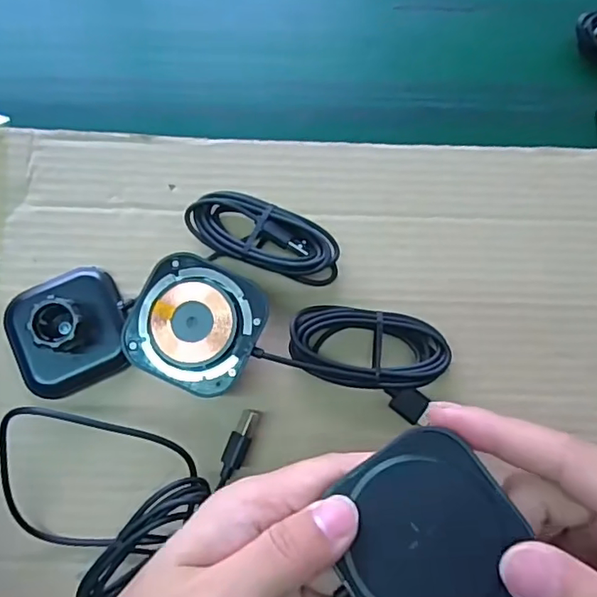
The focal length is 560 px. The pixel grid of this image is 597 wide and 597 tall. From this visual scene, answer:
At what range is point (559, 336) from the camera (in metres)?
0.298

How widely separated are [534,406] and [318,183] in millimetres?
167

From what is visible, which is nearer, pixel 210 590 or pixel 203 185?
pixel 210 590

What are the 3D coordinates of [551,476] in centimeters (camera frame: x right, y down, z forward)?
(8.1, 5.7, 18.0)

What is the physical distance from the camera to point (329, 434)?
284mm

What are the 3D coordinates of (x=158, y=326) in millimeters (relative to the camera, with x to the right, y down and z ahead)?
(-67, 13, 267)

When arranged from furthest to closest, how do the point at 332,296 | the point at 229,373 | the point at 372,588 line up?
the point at 332,296 → the point at 229,373 → the point at 372,588

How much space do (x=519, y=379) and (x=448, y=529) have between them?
0.136m

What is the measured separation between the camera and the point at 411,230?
31.1 cm

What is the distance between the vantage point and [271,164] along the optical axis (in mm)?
322

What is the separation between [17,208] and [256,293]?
0.486ft

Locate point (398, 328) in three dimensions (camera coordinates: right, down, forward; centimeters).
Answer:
(5.1, 1.6, 29.0)

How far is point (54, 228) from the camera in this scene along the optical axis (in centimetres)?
30.9

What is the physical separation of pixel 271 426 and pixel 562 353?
15.8 cm

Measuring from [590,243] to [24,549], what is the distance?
12.81 inches

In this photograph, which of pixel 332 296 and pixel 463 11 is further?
pixel 463 11

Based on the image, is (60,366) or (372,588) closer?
(372,588)

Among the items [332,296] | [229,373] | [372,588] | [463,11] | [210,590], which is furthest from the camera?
[463,11]

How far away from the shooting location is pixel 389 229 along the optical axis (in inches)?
12.28

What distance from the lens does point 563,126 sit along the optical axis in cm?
34.7

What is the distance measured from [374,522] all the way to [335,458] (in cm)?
2.6

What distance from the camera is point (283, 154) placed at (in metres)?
0.324

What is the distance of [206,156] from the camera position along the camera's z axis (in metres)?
0.319
